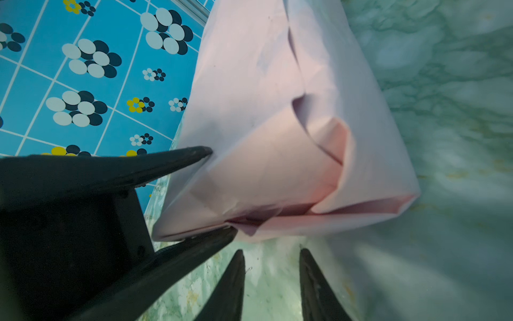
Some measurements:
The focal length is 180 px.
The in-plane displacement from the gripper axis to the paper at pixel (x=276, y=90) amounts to 0.1 in to the right and 3.1 in up.
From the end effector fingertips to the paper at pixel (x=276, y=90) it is 3.1 in.
